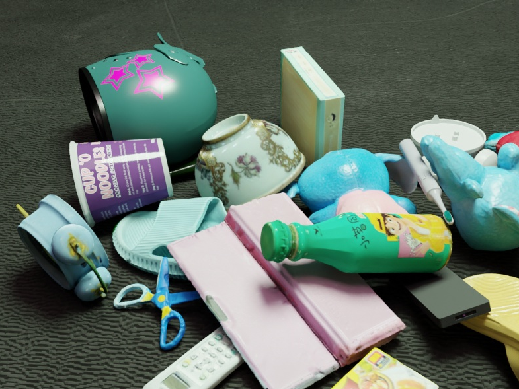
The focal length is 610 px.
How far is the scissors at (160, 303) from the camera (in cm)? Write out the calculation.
Edge pixels: (121, 288), (181, 341)
Actual span across the line of sight ≈ 9.3 cm
Span in pixels = √((181 - 121)² + (341 - 288)²) = 80 px
Distance from the camera = focal length × actual span / span in pixels = 610 × 9.3 / 80 = 70.9 cm
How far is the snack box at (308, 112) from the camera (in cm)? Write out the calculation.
Edge pixels: (308, 53), (308, 164)
Actual span across the line of sight ≈ 17.3 cm
Span in pixels = 164 - 53 = 111 px
Distance from the camera = focal length × actual span / span in pixels = 610 × 17.3 / 111 = 95.1 cm
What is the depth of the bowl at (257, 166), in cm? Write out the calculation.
Edge pixels: (195, 161), (305, 161)
Actual span across the line of sight ≈ 15.4 cm
Span in pixels = 305 - 195 = 110 px
Distance from the camera = focal length × actual span / span in pixels = 610 × 15.4 / 110 = 85.4 cm
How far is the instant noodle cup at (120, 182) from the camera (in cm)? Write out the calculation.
Edge pixels: (73, 181), (171, 181)
Actual span across the line of sight ≈ 13.6 cm
Span in pixels = 171 - 73 = 98 px
Distance from the camera = focal length × actual span / span in pixels = 610 × 13.6 / 98 = 84.7 cm
